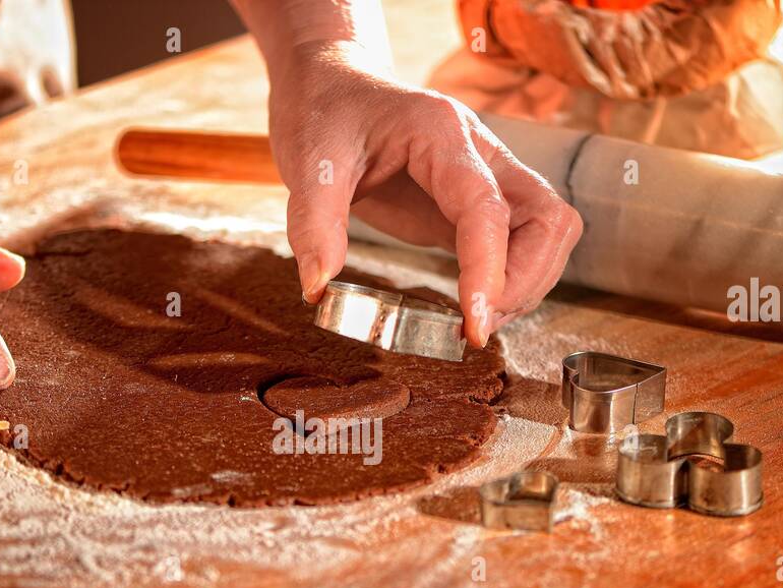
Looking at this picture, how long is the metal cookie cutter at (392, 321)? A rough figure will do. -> I'd guess 65 millimetres.
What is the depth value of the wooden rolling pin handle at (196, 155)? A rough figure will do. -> Close to 1107 millimetres.
